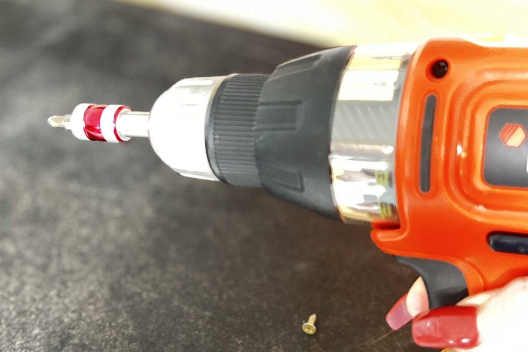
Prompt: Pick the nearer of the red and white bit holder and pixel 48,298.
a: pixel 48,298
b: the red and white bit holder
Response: b

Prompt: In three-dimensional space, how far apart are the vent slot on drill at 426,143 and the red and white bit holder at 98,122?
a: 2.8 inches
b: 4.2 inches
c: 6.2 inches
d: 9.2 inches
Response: b

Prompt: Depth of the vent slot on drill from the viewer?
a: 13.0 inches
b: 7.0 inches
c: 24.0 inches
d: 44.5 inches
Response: a

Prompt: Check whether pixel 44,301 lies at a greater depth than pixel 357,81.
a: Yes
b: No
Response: a

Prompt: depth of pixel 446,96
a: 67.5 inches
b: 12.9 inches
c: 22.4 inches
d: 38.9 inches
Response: b

